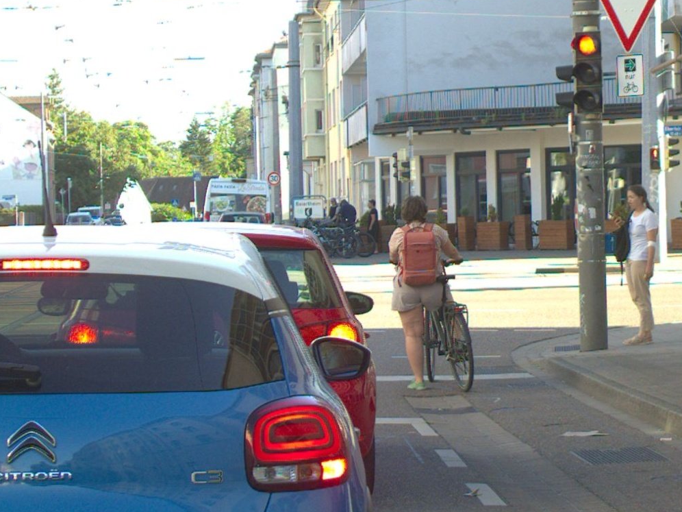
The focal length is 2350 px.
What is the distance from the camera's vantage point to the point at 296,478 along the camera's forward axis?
228 inches

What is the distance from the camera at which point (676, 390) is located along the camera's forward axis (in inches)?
700

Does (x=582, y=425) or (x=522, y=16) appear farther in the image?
(x=522, y=16)

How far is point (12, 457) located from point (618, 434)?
424 inches

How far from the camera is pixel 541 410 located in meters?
18.2

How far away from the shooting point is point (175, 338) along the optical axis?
582 cm

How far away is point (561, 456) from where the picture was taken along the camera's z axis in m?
15.0

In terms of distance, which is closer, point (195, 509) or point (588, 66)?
point (195, 509)

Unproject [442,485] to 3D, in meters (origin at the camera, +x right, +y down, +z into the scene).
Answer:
(0.58, 1.29, 13.32)

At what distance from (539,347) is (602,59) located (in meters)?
49.8

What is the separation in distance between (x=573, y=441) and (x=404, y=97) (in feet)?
192

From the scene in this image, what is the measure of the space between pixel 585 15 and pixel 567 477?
61282 millimetres

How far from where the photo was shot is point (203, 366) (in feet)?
18.4

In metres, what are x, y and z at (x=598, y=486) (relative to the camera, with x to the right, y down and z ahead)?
(1.46, 1.29, 13.28)

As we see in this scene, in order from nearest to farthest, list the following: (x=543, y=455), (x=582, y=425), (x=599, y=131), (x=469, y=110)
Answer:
1. (x=543, y=455)
2. (x=582, y=425)
3. (x=599, y=131)
4. (x=469, y=110)

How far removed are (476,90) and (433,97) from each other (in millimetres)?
1401

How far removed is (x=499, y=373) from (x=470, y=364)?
1.32 m

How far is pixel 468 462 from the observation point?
47.9ft

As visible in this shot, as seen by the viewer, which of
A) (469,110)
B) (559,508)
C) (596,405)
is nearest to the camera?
(559,508)

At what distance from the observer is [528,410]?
1858 cm

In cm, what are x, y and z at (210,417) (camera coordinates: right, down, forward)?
(-32, 39, 572)

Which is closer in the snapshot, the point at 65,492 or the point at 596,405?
the point at 65,492

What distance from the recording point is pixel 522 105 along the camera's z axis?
243ft
